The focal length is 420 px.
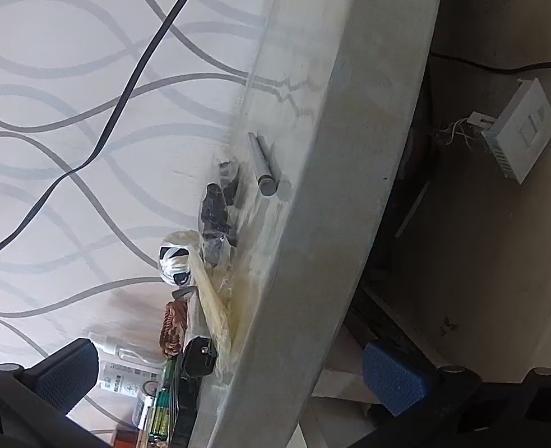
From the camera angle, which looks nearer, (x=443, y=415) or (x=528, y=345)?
(x=443, y=415)

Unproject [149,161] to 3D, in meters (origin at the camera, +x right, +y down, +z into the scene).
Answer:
(-0.146, -0.074, 0.471)

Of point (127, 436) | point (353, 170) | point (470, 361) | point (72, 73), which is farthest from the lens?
point (127, 436)

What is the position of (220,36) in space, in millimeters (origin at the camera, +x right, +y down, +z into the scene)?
(-59, -217, 446)

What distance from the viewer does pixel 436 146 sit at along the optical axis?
1.020 feet

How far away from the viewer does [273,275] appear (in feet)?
0.454

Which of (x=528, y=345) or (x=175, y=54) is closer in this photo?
(x=528, y=345)

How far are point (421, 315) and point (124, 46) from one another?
0.421 metres

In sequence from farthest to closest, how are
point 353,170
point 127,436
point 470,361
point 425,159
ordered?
point 127,436
point 425,159
point 470,361
point 353,170

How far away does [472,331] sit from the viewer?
227 mm

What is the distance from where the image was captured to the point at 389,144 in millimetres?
137

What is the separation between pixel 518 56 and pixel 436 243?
5.74 inches

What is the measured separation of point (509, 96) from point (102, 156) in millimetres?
423

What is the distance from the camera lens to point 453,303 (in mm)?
251

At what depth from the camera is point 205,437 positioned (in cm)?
15.9

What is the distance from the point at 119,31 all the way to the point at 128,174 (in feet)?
0.574

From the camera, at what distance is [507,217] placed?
222mm

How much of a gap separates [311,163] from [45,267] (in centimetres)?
47.4

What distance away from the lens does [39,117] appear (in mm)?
445

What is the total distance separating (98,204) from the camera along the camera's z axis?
0.475 m

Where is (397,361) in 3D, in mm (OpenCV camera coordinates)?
(35, 38, 109)

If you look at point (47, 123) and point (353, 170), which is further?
point (47, 123)

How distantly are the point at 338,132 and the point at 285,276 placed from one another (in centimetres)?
5.1
